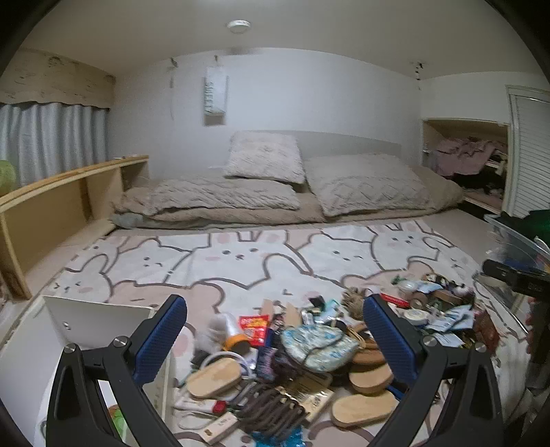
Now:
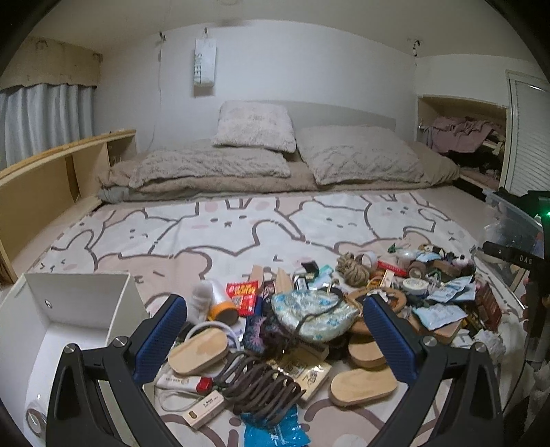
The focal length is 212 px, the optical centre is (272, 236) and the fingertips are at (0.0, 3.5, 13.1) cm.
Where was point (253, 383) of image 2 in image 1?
[263, 406]
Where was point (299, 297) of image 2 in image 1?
[306, 331]
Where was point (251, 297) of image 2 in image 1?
[262, 330]
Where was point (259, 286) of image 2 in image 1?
[269, 319]
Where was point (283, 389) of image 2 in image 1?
[290, 411]
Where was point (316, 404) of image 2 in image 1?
[319, 425]
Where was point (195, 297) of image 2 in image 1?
[211, 330]
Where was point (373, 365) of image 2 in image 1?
[372, 391]
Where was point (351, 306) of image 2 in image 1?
[353, 339]
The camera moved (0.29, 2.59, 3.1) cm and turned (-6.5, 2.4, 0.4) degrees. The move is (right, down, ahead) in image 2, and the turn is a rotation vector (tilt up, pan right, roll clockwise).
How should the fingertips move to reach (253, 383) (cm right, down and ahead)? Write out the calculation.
Same point in image 1: (263, 406)
Lens distortion: too large to triangulate
Estimated depth: about 18.5 cm
Right of the camera: about -2.0 cm
Down from the camera: about 15.7 cm
From the fingertips = (right, down, depth) - fingertips = (-2.0, 15.7, 18.5) - (0.0, 3.5, 13.1) = (-2.0, 12.2, 5.4) cm
Is that point where the fingertips would close? no
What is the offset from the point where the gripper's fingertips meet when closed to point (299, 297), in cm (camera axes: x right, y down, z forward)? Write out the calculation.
Same point in image 1: (306, 331)
Lens distortion: small
Corrected for the turn = (306, 331) rotated by (6.5, -2.4, -0.4) degrees = (296, 303)
Disparity in y = 303 - 297 = 6 px, too small to triangulate
Estimated depth: about 26.8 cm
Right of the camera: about 3.5 cm
Down from the camera: about 8.0 cm
From the fingertips = (right, down, depth) - fingertips = (3.5, 8.0, 26.8) - (0.0, 3.5, 13.1) = (3.5, 4.5, 13.7) cm
Is that point where the fingertips would close? no
